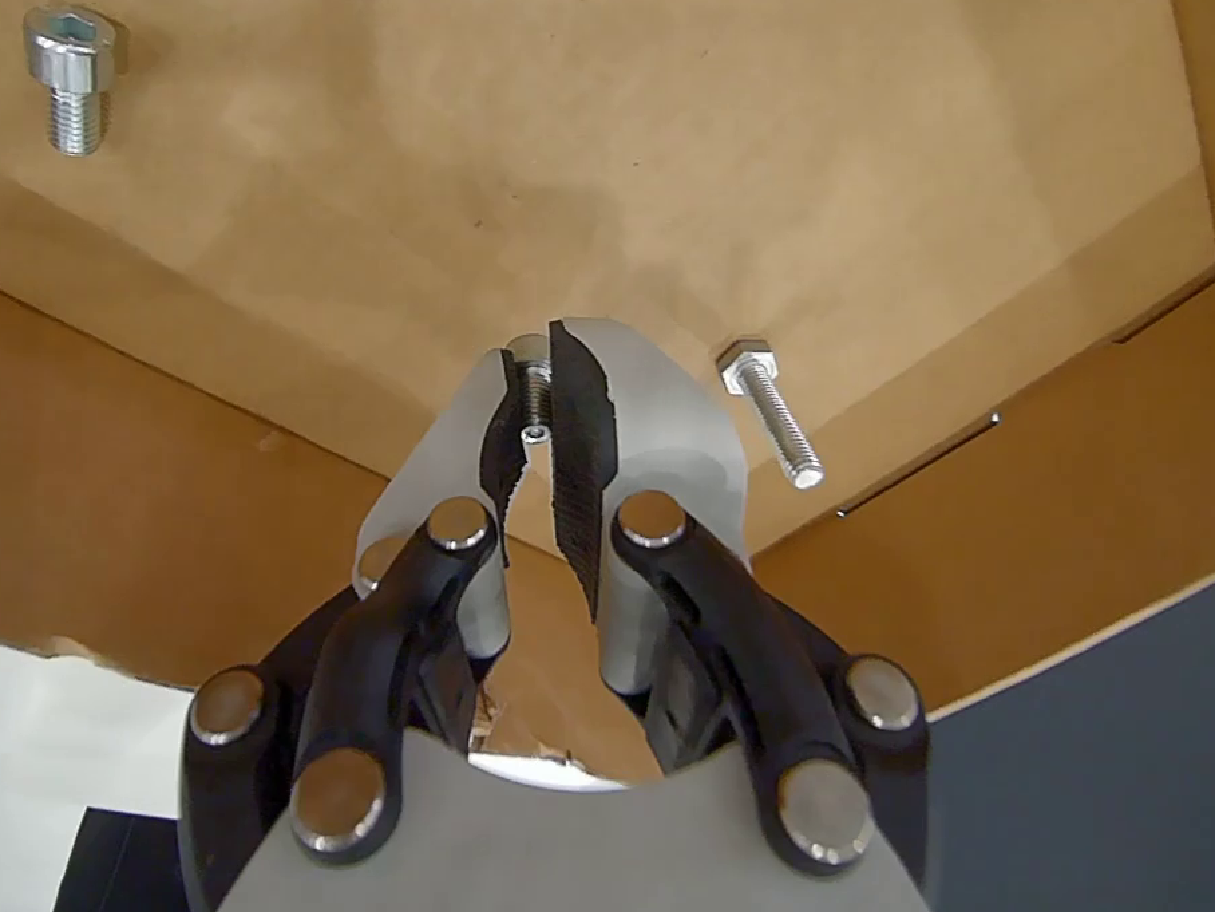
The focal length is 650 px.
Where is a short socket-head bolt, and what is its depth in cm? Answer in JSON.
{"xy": [75, 71], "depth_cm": 9.3}
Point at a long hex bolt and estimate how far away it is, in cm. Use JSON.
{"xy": [770, 419], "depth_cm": 14.8}
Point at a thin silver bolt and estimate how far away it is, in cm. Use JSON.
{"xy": [531, 398], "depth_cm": 12.0}
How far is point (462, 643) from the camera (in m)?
0.085
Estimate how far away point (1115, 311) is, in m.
0.174
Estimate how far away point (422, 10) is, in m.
0.103
